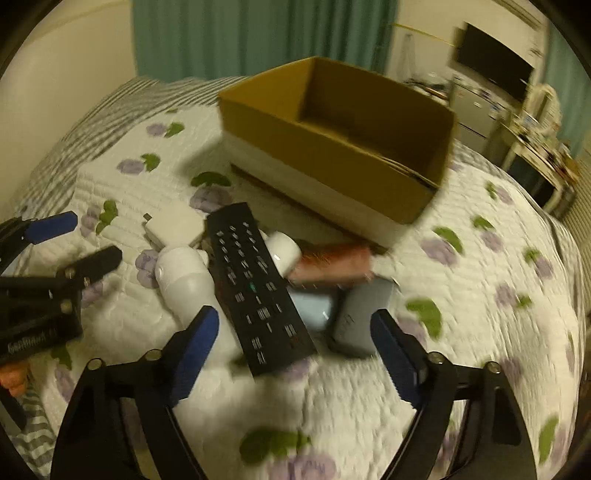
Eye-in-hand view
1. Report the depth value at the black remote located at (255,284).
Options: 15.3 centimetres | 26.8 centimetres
15.3 centimetres
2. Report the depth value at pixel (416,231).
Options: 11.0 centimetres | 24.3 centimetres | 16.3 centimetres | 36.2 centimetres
24.3 centimetres
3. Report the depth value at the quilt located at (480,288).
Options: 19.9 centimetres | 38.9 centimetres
19.9 centimetres
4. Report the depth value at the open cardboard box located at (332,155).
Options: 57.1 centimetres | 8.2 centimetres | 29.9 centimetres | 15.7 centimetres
15.7 centimetres
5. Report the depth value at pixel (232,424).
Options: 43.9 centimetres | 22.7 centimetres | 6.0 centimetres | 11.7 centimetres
11.7 centimetres
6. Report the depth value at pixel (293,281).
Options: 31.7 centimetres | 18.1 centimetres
18.1 centimetres
